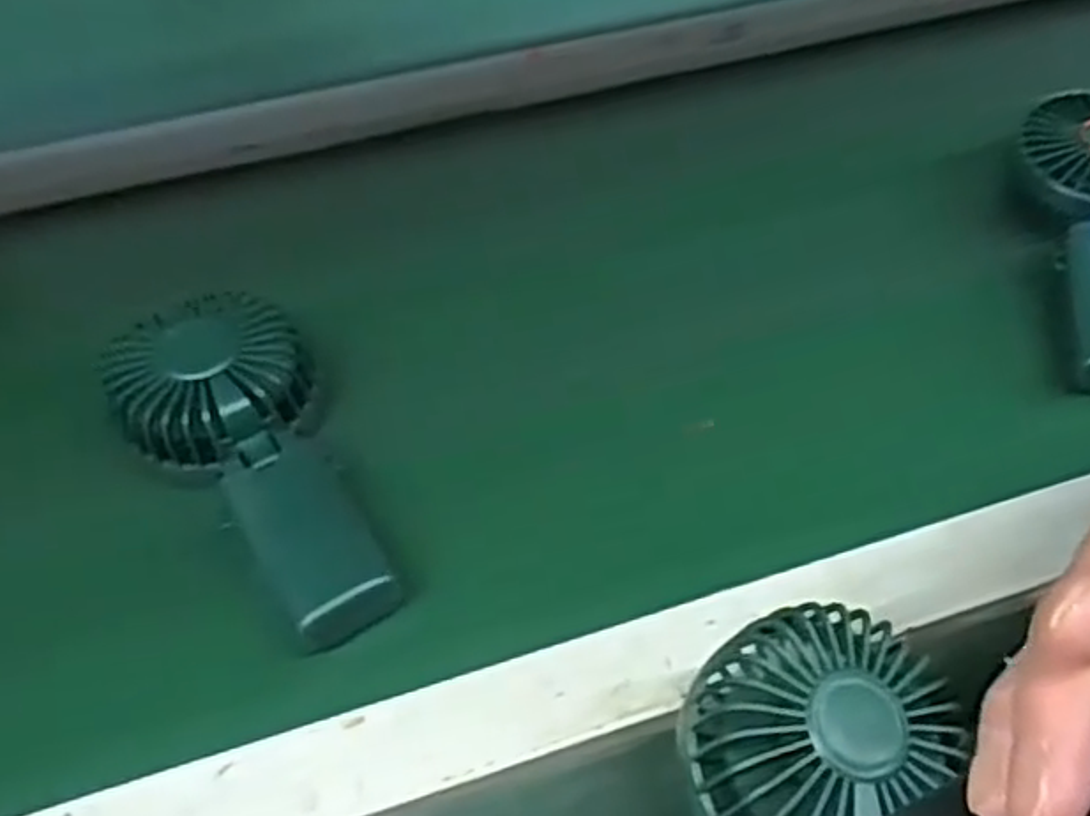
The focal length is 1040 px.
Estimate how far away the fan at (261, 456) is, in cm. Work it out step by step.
Endpoints: (166, 310), (361, 632)
True size ≈ 15.8 cm
Size in the image = sqrt((361 - 166)^2 + (632 - 310)^2) = 376 px
Depth = focal length * true size / size in the image = 1040 * 15.8 / 376 = 43.7 cm
